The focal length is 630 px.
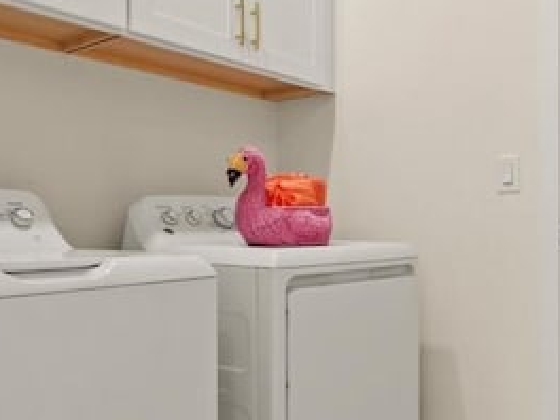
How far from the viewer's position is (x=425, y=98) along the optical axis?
6.70 feet

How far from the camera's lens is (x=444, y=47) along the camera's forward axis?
200 cm

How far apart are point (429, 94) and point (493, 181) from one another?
0.36 meters

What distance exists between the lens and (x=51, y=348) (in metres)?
1.04

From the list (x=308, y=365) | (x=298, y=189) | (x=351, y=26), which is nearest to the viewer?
(x=308, y=365)

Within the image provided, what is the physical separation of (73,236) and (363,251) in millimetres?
816

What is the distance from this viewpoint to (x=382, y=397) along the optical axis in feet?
5.59

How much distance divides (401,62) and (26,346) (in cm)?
152

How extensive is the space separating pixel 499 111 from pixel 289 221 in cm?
76

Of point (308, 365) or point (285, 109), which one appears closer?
point (308, 365)

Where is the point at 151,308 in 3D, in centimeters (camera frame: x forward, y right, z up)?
(118, -23, -18)

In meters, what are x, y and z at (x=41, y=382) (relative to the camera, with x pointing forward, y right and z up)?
(1.03, -0.37, -0.27)

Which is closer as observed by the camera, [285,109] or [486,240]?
[486,240]

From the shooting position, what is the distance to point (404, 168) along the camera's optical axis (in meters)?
2.09

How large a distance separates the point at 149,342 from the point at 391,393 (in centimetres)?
84

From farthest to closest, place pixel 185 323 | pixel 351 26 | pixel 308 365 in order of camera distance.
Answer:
pixel 351 26
pixel 308 365
pixel 185 323

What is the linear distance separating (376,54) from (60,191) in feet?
3.64

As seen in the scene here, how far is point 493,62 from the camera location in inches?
74.4

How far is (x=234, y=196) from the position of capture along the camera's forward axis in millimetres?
2245

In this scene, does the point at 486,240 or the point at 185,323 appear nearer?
the point at 185,323

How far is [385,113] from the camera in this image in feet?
7.04

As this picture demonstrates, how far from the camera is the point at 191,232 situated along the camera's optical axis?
194cm

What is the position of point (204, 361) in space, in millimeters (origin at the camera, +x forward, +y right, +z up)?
(1268, -144, -301)
